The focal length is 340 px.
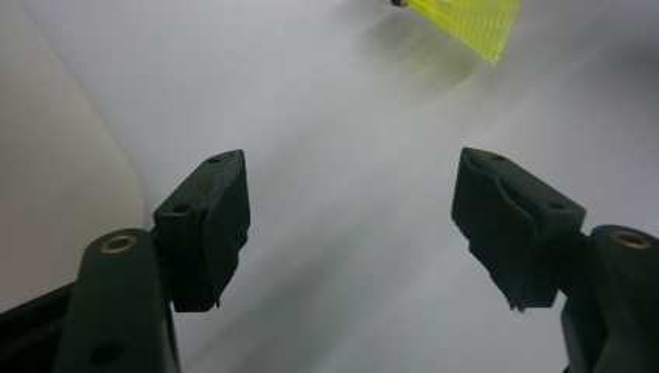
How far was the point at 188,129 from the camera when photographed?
174mm

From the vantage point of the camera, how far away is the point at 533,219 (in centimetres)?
7.3

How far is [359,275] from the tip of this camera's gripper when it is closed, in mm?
68

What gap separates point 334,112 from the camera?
0.19 metres

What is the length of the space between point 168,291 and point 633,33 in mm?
319

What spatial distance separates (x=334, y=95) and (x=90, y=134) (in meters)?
0.13

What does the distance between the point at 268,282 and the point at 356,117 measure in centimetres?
9.8

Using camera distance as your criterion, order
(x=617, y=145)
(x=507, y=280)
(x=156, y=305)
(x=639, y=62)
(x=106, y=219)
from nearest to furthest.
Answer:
(x=156, y=305), (x=507, y=280), (x=106, y=219), (x=617, y=145), (x=639, y=62)

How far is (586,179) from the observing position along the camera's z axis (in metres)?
0.19

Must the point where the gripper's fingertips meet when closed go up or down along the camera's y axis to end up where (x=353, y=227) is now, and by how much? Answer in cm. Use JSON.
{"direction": "down", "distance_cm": 2.5}

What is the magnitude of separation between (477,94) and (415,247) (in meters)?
0.10

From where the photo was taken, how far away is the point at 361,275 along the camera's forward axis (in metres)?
0.16

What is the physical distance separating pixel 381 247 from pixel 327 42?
12.6cm

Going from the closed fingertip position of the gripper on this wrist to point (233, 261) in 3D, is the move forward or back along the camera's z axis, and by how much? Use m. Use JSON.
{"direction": "back", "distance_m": 0.017}

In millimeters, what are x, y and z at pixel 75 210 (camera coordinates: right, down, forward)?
(-116, 11, 153)

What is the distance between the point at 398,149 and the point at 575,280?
121mm

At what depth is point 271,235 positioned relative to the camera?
0.16m

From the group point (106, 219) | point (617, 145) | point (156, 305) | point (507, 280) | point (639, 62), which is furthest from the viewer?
point (639, 62)

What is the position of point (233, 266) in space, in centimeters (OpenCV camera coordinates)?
(-2.5, 2.1, 8.9)

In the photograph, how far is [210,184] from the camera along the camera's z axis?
0.08 metres

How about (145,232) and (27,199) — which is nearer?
(145,232)

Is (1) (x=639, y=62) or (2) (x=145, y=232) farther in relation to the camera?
(1) (x=639, y=62)

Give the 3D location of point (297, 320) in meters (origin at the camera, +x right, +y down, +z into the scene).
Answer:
(-0.014, 0.059, 0.148)

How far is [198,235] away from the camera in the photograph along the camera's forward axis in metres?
0.07

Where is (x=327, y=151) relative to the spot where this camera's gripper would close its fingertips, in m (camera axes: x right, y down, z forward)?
(-0.006, -0.014, 0.070)

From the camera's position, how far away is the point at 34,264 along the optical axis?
0.14 metres

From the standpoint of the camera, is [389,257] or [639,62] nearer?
[389,257]
